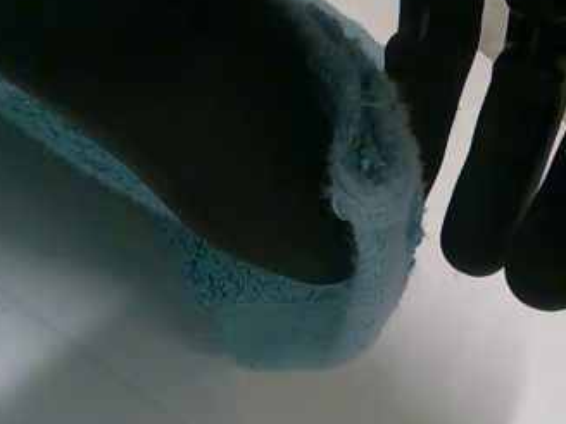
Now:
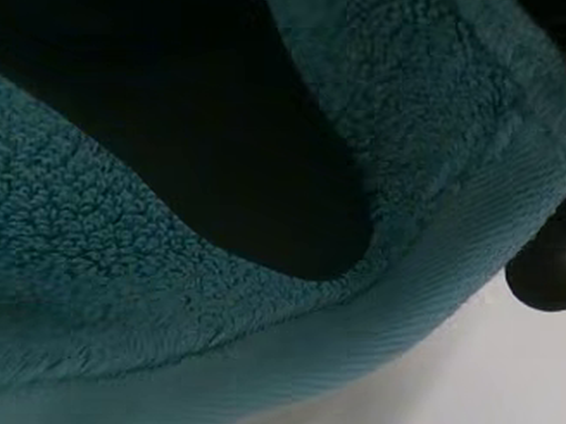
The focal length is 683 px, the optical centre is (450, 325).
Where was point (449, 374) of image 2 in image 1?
[556, 361]
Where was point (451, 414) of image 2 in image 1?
out of view
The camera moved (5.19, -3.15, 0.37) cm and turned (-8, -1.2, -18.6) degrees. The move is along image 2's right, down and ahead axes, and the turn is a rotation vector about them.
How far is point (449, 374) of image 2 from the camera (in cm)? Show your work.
In image 1: (556, 361)
Lens distortion: small
Without the rotation = (556, 361) rotated by (8, 1.2, 18.6) degrees = (569, 301)
Disparity in x = 569 - 449 = 120 px
Pixels from centre = 569 - 450 = 119 px
Depth = (focal length * move right - pixels from centre * move ahead) / disparity = (683 * 5.19 - 119 * 0.37) / 120 = (3544.77 - 44.03) / 120 = 3500.74 / 120 = 29.2 cm
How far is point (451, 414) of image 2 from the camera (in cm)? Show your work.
In image 1: out of view, so can't triangulate
Depth by eye ≈ 28.4 cm
